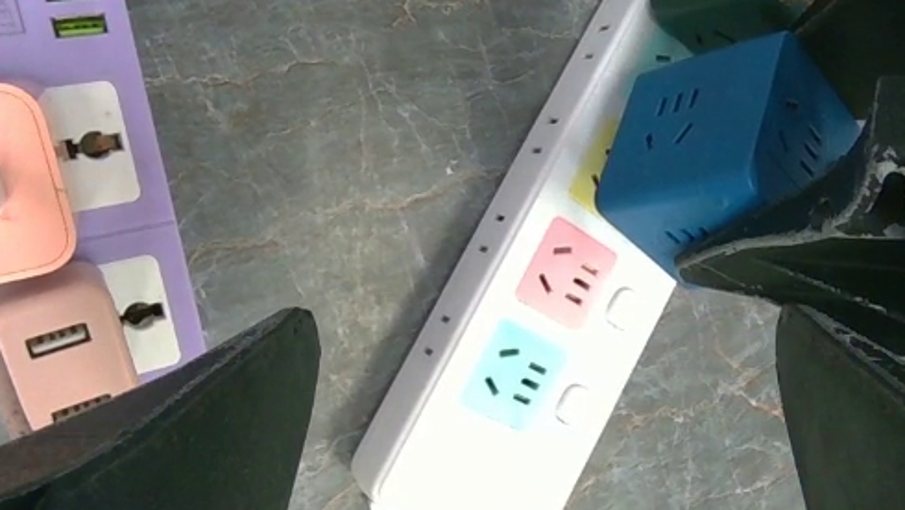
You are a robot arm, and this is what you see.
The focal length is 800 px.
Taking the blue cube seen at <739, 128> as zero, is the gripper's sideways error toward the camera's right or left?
Left.
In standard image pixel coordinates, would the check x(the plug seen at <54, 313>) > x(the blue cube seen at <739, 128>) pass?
No.
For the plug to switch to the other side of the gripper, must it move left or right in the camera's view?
Right.
